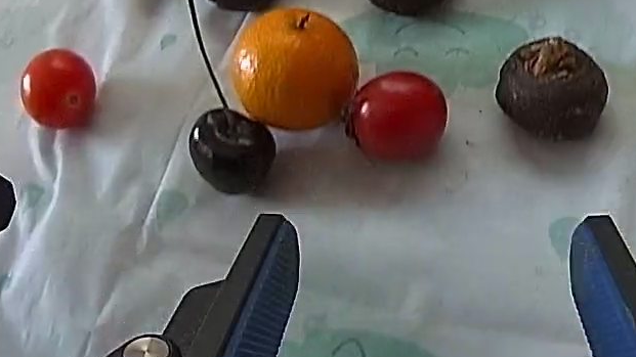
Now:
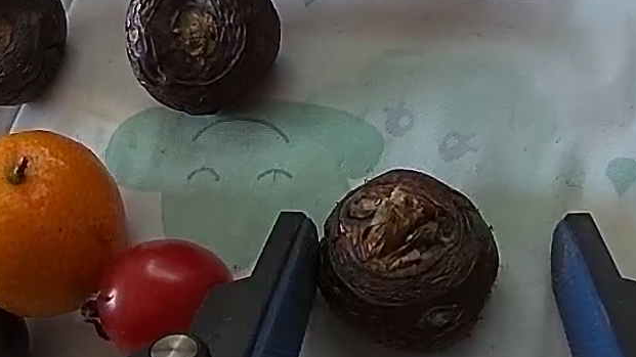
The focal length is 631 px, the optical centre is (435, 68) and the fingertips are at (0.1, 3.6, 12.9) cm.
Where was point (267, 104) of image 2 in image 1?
[448, 13]
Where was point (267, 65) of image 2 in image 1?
out of view
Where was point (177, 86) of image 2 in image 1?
out of view
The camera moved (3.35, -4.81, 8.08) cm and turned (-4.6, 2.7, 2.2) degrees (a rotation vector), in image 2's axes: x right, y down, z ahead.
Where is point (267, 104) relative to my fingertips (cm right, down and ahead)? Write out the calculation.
In image 1: (448, 13)
Lens distortion: small
Corrected for the turn = (448, 13) rotated by (4.6, -2.7, -2.2) degrees = (415, -38)
Disparity in x = 415 - 267 = 148 px
Pixels from centre = 415 - 435 = -20 px
Depth = (focal length · move right - pixels from centre · move ahead) / disparity = (631 · 3.35 - (-20) · 8.08) / 148 = (2113.85 - (-161.6)) / 148 = 2275.45 / 148 = 15.4 cm
Right of the camera = (x - centre x) · depth / focal length = (267 - 435) · 15.4 / 631 = -4.1 cm
Down from the camera = (y - centre y) · depth / focal length = (104 - 68) · 15.4 / 631 = 0.9 cm
Offset = (right, down, depth) - fingertips = (-4.1, 0.9, 15.4) - (0.1, 3.6, 12.9) = (-4.2, -2.7, 2.5) cm
Would the fingertips close on that exact spot? no
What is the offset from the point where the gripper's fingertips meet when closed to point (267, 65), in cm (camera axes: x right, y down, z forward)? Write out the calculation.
In image 1: out of view, so can't triangulate
Depth by eye ≈ 14.4 cm
Right of the camera = (x - centre x) · depth / focal length = (267 - 435) · 14.4 / 631 = -3.8 cm
Down from the camera = (y - centre y) · depth / focal length = (65 - 68) · 14.4 / 631 = -0.1 cm
Offset = (right, down, depth) - fingertips = (-3.8, -0.1, 14.4) - (0.1, 3.6, 12.9) = (-3.9, -3.7, 1.5) cm
Would the fingertips close on that exact spot? no
